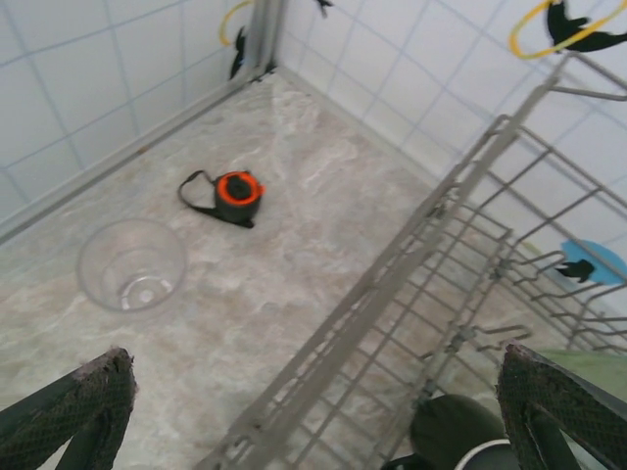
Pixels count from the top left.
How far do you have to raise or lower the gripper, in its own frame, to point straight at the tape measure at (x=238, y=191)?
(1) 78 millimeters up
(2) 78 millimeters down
(2)
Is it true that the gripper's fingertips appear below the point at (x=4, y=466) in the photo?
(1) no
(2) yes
(1)
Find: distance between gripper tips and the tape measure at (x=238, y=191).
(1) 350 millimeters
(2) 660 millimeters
(1)
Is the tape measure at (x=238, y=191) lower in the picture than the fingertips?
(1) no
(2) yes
(1)
